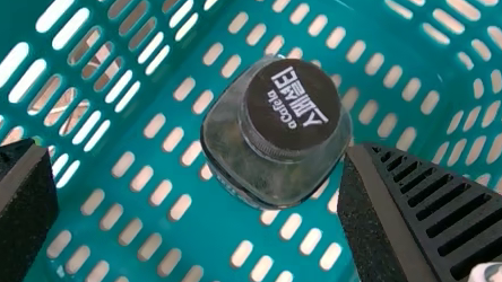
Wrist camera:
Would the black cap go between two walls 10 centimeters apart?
yes
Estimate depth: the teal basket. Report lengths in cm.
22.7 centimeters
